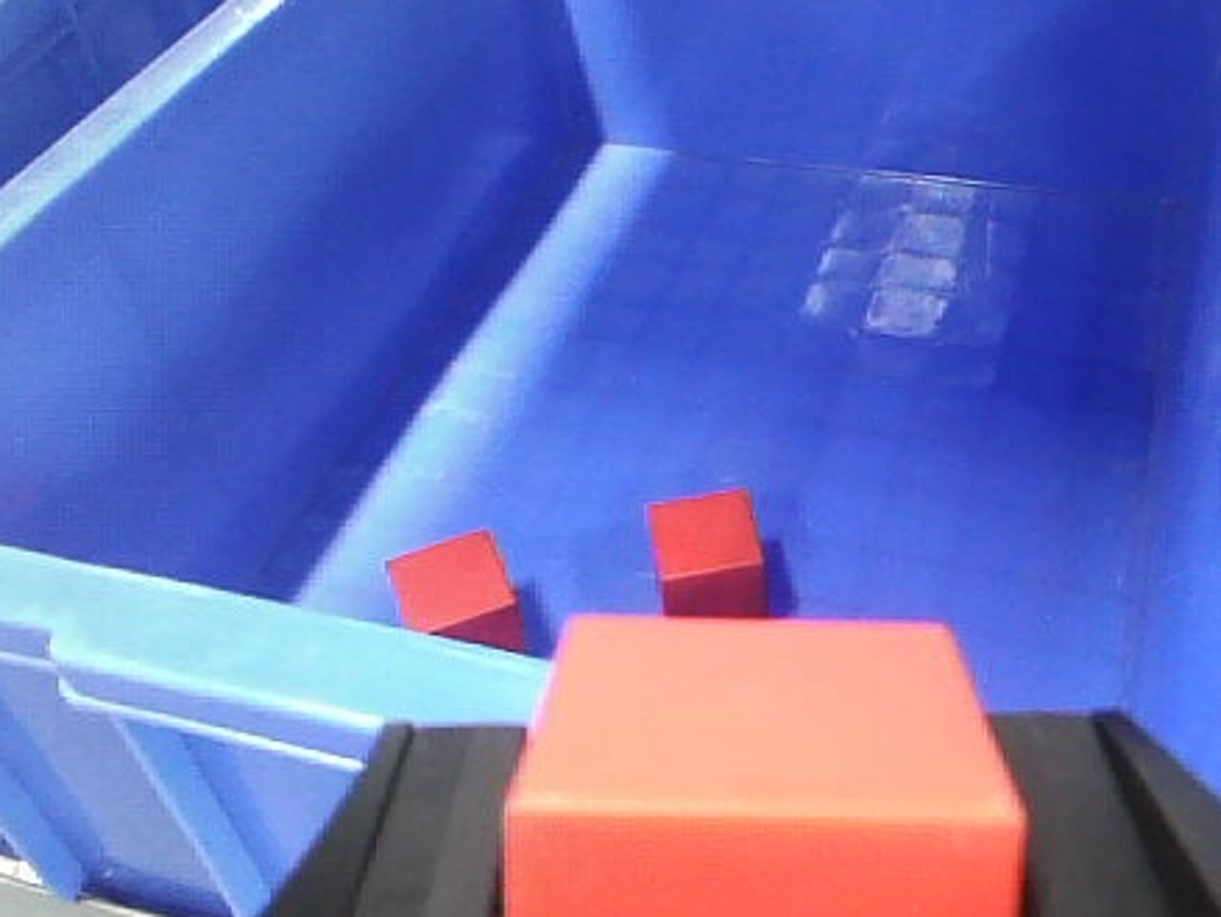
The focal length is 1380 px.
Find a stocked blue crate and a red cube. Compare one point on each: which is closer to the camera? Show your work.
Stocked blue crate: at (137, 606), depth ~ 26.9 cm
Red cube: at (765, 901), depth ~ 8.6 cm
Compare the depths: 8.6 < 26.9
Answer: red cube
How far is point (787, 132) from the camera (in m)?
0.693
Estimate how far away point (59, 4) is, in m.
0.525
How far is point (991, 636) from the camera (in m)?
0.467
